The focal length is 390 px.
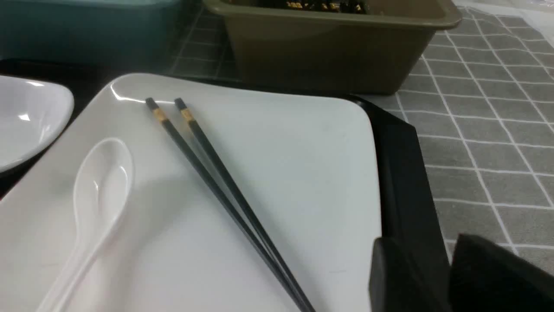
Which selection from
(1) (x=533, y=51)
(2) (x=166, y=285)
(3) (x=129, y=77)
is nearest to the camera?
(2) (x=166, y=285)

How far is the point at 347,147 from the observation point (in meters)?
0.324

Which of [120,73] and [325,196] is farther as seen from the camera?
[120,73]

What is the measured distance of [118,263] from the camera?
0.823ft

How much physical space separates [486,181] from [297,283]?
185 mm

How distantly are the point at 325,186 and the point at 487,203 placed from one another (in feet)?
0.416

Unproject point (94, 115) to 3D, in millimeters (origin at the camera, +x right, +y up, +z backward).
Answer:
(-161, 41, -335)

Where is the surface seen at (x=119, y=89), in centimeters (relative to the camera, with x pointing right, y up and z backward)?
(-14.7, 6.6, -35.2)

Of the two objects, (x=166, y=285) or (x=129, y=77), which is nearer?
(x=166, y=285)

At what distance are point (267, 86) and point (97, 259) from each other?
22.7 cm

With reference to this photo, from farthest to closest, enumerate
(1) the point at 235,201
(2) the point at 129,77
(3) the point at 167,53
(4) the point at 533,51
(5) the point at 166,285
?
1. (4) the point at 533,51
2. (3) the point at 167,53
3. (2) the point at 129,77
4. (1) the point at 235,201
5. (5) the point at 166,285

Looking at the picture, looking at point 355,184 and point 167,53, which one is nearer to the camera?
point 355,184

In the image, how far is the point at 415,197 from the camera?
0.938 ft

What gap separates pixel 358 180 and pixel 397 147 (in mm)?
49

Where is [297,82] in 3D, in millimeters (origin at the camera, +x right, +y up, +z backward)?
(13, 81, -396)

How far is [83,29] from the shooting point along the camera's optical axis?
34.8 centimetres

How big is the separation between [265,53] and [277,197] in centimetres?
14.2

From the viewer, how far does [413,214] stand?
0.273 m

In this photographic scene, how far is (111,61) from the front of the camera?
1.255 ft

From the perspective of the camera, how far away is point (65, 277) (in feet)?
0.791

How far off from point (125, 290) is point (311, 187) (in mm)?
145

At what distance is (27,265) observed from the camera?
0.807 feet

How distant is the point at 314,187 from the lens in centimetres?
30.3
